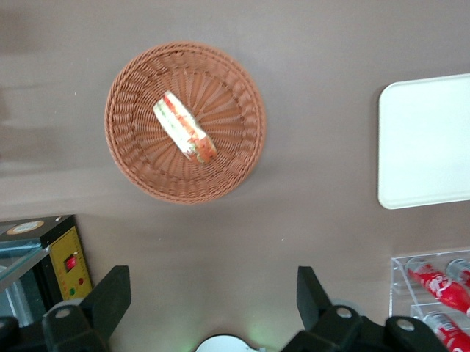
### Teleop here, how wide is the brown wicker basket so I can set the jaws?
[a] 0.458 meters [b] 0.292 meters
b

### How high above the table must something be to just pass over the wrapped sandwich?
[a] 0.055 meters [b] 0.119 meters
b

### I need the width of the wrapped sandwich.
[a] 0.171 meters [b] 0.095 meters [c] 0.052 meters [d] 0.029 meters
c

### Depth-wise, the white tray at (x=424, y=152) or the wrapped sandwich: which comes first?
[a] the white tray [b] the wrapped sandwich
b

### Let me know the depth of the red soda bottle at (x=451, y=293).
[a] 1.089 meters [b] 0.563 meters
b

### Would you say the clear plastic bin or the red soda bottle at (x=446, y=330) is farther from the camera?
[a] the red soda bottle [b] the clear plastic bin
b

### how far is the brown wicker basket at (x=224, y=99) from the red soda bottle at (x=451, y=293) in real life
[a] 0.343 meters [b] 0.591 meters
b

